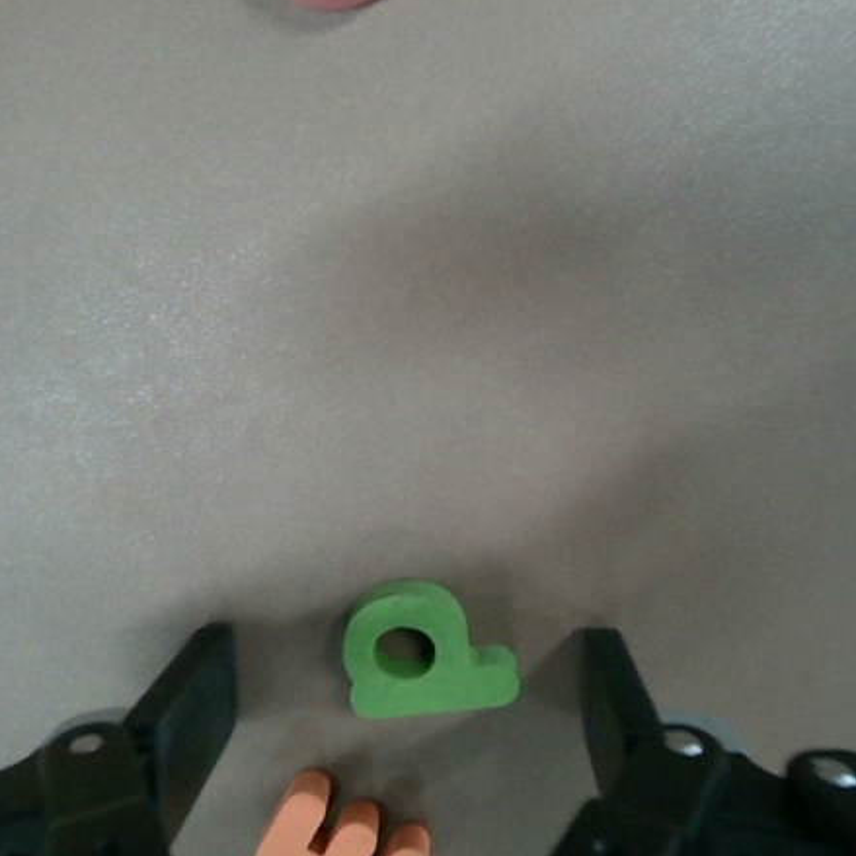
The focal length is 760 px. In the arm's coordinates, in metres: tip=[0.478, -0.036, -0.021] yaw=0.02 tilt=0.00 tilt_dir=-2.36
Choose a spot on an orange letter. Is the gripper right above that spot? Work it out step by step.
Orange letter: pixel (346, 827)
Where the gripper would land: (409, 684)
Error right in the picture ≈ -0.011 m
Error up in the picture ≈ -0.020 m
Picture right, in the arm's axes = (cos(yaw), sin(yaw)) = (cos(0.02), sin(0.02)) = (1.000, 0.020)
Picture up, in the arm's axes = (-sin(yaw), cos(yaw)) = (-0.020, 1.000)
Move = error right × picture right + error up × picture up = -0.011 × (1.000, 0.020) + (-0.020) × (-0.020, 1.000) = (-0.011, -0.020) m
Target = tip + move = (0.478, -0.036) + (-0.011, -0.020) = (0.467, -0.056) m
Distance to move = √((-0.011)² + (-0.020)²) = 0.023 m
Lined up (within 0.02 m)? 0.023 ≥ 0.02, so no
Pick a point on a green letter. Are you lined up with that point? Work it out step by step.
Green letter: pixel (418, 654)
Where the gripper would land: (409, 684)
Error right in the picture ≈ 0.003 m
Error up in the picture ≈ 0.013 m
Picture right, in the arm's axes = (cos(yaw), sin(yaw)) = (cos(0.02), sin(0.02)) = (1.000, 0.020)
Picture up, in the arm's axes = (-sin(yaw), cos(yaw)) = (-0.020, 1.000)
Move = error right × picture right + error up × picture up = 0.003 × (1.000, 0.020) + 0.013 × (-0.020, 1.000) = (0.003, 0.013) m
Target = tip + move = (0.478, -0.036) + (0.003, 0.013) = (0.481, -0.023) m
Distance to move = √(0.003² + 0.013²) = 0.013 m
Lined up (within 0.02 m)? 0.013 < 0.02, so yes
